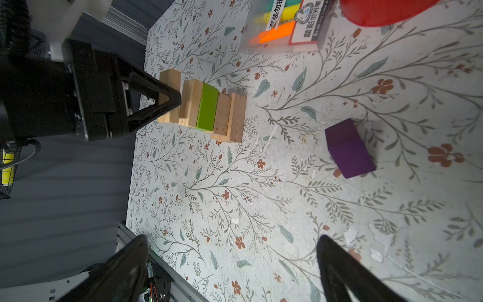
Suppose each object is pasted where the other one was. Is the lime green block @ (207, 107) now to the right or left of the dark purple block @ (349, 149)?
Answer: right
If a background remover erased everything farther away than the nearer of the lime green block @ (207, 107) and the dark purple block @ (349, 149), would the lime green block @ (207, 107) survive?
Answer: no
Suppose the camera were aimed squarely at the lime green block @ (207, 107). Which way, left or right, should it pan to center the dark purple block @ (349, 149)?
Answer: right
